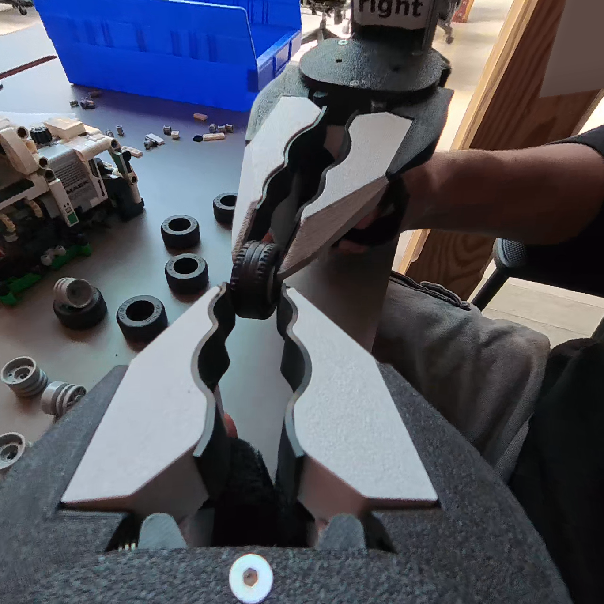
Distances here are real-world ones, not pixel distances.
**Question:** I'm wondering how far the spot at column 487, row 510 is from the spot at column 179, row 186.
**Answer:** 34.6 cm.

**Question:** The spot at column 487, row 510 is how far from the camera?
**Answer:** 6.4 cm.

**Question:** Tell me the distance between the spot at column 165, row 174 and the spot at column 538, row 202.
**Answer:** 33.6 cm.

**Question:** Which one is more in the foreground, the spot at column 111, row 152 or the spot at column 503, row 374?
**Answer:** The spot at column 111, row 152.

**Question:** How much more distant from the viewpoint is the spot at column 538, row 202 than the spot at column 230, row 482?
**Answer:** 20.0 cm.

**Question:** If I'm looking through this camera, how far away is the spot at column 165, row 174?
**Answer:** 35.1 cm.

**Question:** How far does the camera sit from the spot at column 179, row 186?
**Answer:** 33.9 cm.

